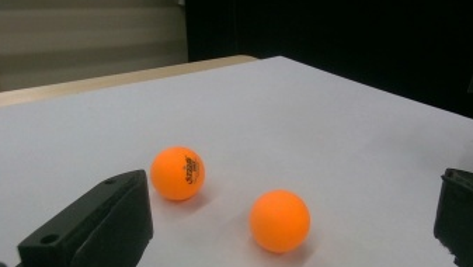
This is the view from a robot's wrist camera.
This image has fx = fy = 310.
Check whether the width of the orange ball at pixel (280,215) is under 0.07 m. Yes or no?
yes
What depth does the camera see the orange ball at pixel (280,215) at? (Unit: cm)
The orange ball at pixel (280,215) sits about 18 cm away.
